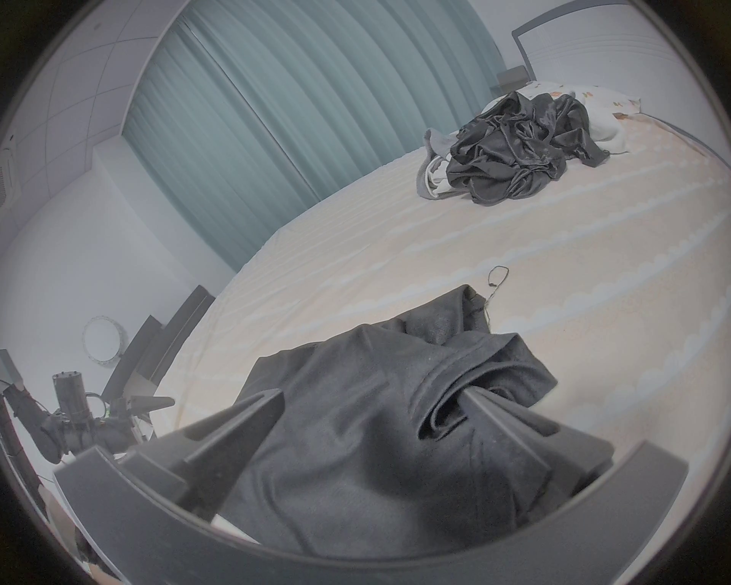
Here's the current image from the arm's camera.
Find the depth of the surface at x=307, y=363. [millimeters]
195 millimeters.
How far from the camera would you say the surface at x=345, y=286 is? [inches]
11.5 inches.
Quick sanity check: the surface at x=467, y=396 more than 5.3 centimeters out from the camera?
Yes.
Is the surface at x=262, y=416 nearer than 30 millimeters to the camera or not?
No.
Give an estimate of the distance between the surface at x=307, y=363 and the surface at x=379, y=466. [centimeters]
12.4 centimeters.
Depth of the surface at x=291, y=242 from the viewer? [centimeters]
77.1 centimeters.
